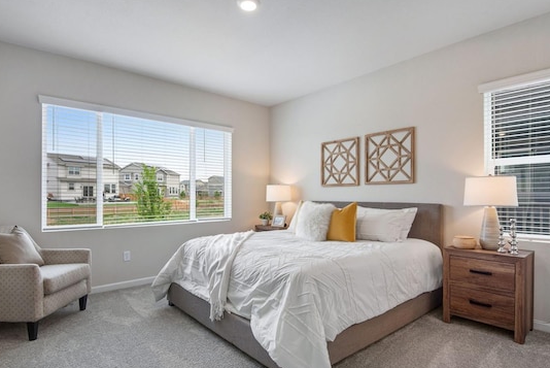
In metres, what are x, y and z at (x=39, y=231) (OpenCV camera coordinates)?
(-2.43, 0.50, 3.31)

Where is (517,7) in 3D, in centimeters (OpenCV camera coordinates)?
(196, -141, 257)

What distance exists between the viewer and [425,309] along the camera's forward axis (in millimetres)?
2847

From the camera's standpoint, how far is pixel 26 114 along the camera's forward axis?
10.8 feet

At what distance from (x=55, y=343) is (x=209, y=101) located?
3390mm

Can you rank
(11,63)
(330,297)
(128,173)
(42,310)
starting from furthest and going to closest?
(128,173) → (11,63) → (42,310) → (330,297)

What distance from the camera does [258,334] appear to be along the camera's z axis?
75.7 inches

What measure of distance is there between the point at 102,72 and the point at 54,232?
1.87 m

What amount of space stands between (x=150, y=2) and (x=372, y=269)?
8.73 ft

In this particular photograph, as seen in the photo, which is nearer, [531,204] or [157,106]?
[531,204]

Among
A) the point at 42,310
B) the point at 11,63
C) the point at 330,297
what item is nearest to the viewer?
the point at 330,297

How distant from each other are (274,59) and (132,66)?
1666 mm

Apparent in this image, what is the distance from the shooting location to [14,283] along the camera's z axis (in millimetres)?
2438

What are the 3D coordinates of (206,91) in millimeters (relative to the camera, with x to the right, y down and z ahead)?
(-972, -1314, 4599)

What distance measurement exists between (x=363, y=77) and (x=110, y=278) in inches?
154

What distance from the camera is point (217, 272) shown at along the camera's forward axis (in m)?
2.43

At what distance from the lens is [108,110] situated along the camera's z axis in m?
3.77

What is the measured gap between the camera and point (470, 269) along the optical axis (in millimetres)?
2601

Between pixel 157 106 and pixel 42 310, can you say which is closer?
pixel 42 310

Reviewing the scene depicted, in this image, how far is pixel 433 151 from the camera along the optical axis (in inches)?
131

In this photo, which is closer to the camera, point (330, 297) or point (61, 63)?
point (330, 297)

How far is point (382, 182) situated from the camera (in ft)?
12.4

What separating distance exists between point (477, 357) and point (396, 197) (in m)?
1.84
